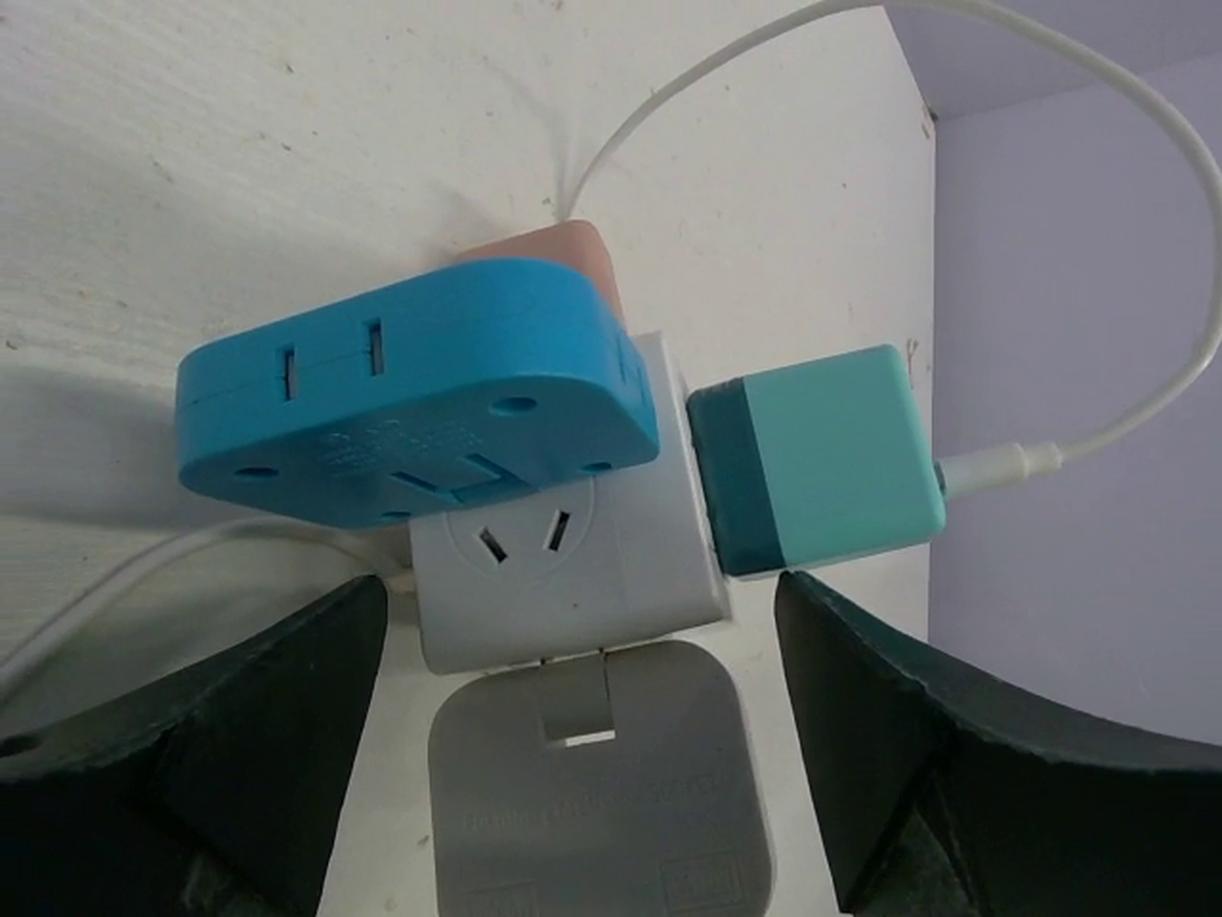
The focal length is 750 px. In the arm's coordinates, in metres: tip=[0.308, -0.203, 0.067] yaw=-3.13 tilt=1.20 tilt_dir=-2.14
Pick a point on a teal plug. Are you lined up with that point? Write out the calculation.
Teal plug: pixel (812, 449)
Going straight down, the gripper lands at: (582, 587)
Offset right in the picture ≈ 0.023 m
Offset up in the picture ≈ 0.028 m
Picture right, in the arm's axes = (cos(yaw), sin(yaw)) = (cos(-3.13), sin(-3.13)) = (-1.000, -0.012)
Picture up, in the arm's axes = (-sin(yaw), cos(yaw)) = (0.012, -1.000)
Move = offset right * picture right + offset up * picture up = 0.023 * (-1.000, -0.012) + 0.028 * (0.012, -1.000) = (-0.023, -0.028) m
Goal = tip + move = (0.308, -0.203) + (-0.023, -0.028) = (0.285, -0.231) m
Length of the move = sqrt((-0.023)^2 + (-0.028)^2) = 0.036 m
Lined up (within 0.02 m)? 0.036 >= 0.02, so no
